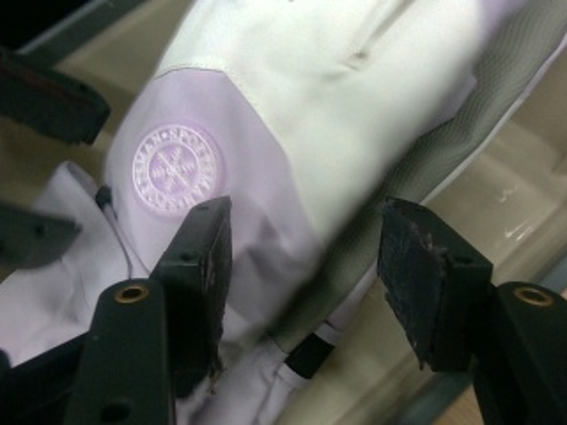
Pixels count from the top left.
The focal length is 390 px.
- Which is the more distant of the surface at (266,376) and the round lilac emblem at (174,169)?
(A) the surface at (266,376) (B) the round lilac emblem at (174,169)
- A
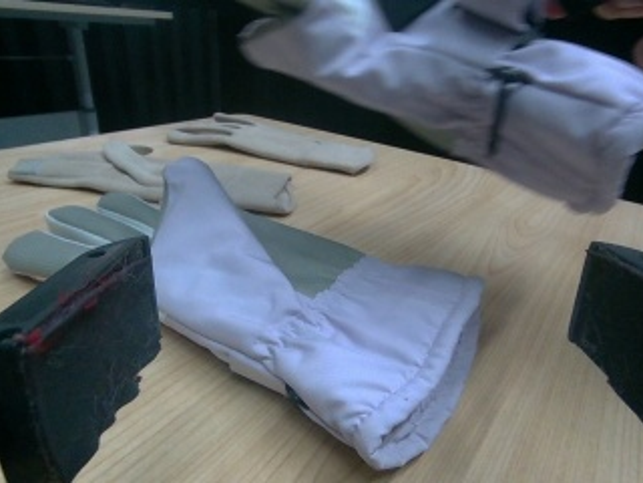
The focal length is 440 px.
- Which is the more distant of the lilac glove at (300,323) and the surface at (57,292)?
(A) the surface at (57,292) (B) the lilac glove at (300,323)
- B
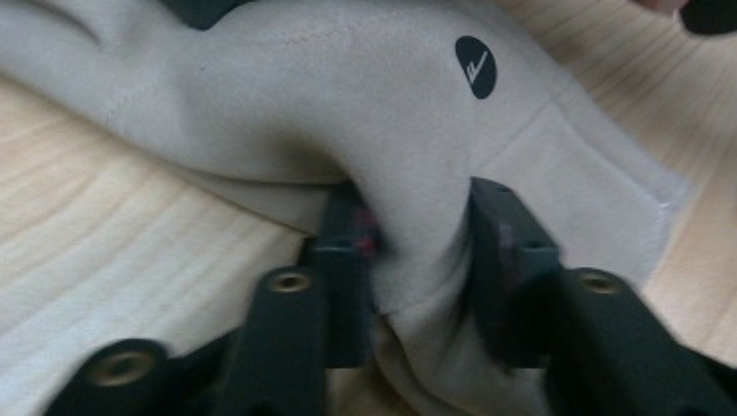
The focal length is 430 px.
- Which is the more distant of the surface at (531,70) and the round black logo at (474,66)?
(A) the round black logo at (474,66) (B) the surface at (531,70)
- B
